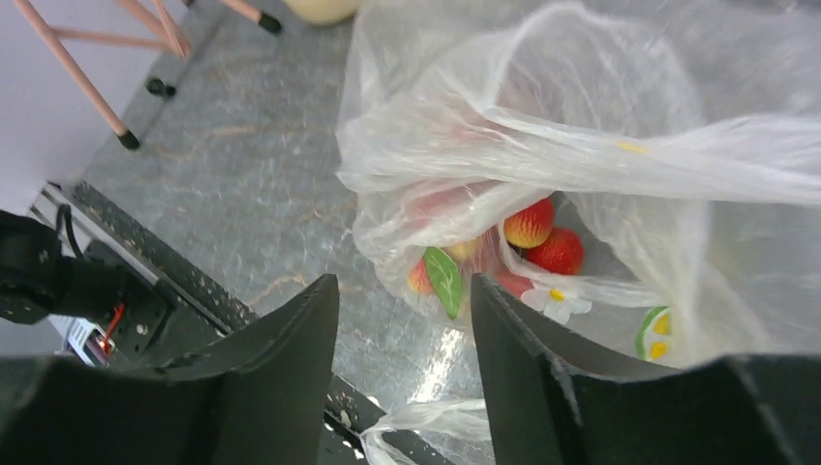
Camera-frame coordinates of the green leaf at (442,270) (x forward, y left, z up), in centimetres?
[26.3, -2.2, -2.3]
